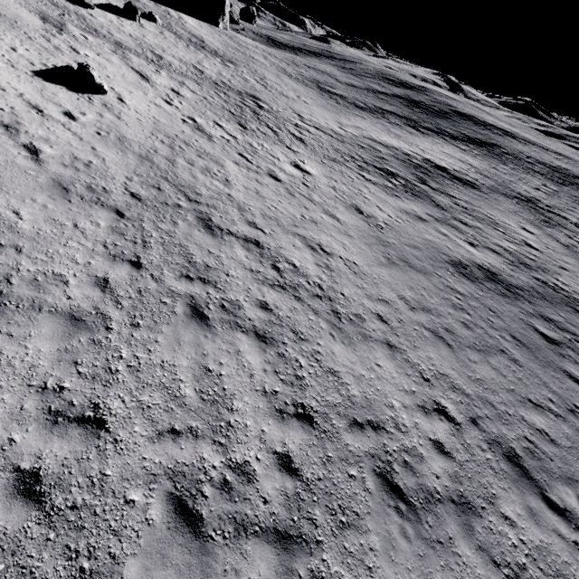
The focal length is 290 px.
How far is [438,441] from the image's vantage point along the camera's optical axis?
7.36m

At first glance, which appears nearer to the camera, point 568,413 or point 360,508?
point 360,508

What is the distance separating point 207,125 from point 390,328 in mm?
15425

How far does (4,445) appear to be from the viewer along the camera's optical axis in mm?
4461

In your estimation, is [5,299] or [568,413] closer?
[5,299]

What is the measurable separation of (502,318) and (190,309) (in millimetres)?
12835

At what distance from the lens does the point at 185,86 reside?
67.7 feet

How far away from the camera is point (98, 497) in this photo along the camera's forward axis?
447 centimetres

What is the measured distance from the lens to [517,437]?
325 inches

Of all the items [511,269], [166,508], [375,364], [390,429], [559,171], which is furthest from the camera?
[559,171]

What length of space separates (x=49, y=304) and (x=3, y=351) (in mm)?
1216

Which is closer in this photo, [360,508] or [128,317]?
[360,508]

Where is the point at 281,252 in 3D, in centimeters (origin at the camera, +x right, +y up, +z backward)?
(-28, 135, -1070)

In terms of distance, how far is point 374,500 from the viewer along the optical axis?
5879 mm

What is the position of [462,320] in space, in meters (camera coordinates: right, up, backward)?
(6.91, -1.24, -11.55)

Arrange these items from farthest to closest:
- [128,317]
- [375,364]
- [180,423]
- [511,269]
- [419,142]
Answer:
[419,142], [511,269], [375,364], [128,317], [180,423]

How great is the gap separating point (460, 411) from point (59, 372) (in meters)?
9.81

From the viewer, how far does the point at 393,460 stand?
6.61 m

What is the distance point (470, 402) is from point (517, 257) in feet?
45.5

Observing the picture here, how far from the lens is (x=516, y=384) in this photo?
32.2 ft

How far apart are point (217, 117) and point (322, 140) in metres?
9.08

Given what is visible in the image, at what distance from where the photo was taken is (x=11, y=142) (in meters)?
8.99

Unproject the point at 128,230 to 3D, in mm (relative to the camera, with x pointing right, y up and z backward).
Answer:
(-4750, 1743, -8516)
